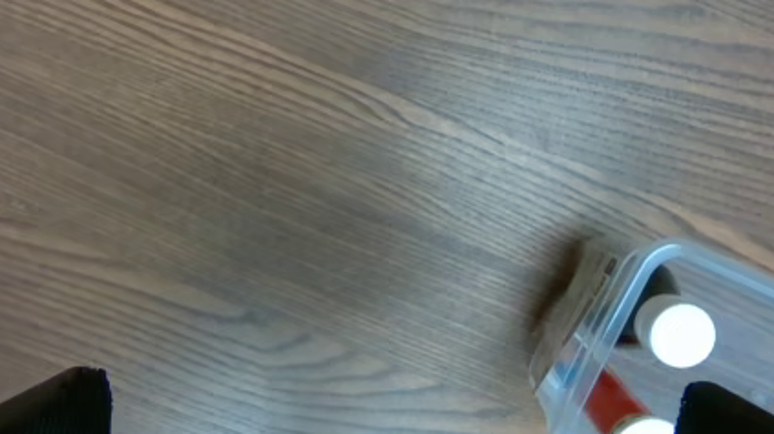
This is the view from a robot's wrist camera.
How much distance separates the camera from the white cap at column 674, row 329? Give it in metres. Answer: approx. 0.264 metres
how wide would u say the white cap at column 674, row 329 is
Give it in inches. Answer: approx. 1.3 inches
